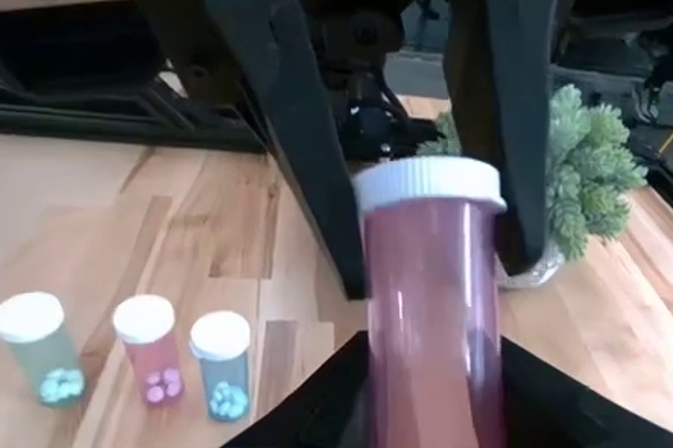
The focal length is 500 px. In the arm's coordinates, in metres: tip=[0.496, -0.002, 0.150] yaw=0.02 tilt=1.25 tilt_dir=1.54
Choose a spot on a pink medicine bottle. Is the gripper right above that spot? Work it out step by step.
Pink medicine bottle: at (432, 340)
Going straight down, the gripper lands at: (433, 348)
Offset right in the picture ≈ -0.005 m
Offset up in the picture ≈ -0.017 m
Picture right, in the arm's axes = (cos(yaw), sin(yaw)) = (cos(0.02), sin(0.02)) = (1.000, 0.020)
Picture up, in the arm's axes = (-sin(yaw), cos(yaw)) = (-0.020, 1.000)
Move = offset right × picture right + offset up × picture up = -0.005 × (1.000, 0.020) + (-0.017) × (-0.020, 1.000) = (-0.005, -0.017) m
Goal = tip + move = (0.496, -0.002) + (-0.005, -0.017) = (0.491, -0.019) m
Length of the move = √((-0.005)² + (-0.017)²) = 0.018 m
Lined up (within 0.02 m)? 0.018 < 0.02, so yes
